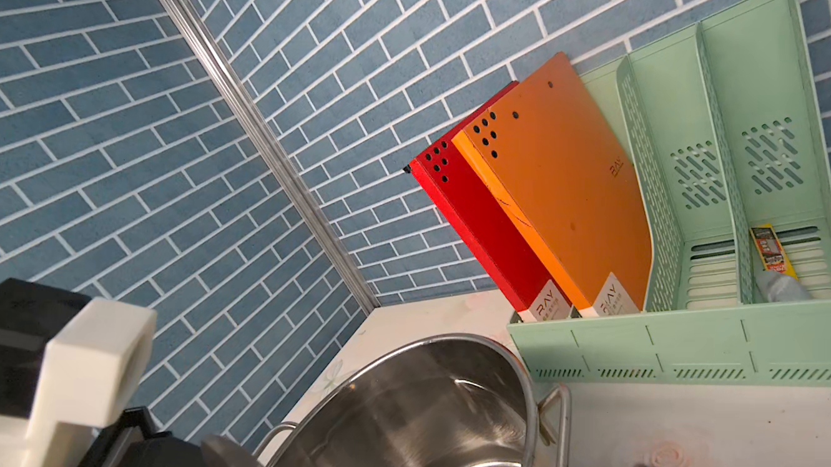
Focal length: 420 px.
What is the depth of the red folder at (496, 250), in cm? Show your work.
Real size ≈ 22.7 cm
Opposite edges: (443, 136), (529, 321)
Apparent size = √((529 - 443)² + (321 - 136)²) = 204 px
Distance from the camera = focal length · real size / apparent size = 420 · 22.7 / 204 = 46.7 cm
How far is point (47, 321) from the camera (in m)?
0.141
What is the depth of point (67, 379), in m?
0.135
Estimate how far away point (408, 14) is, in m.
0.649
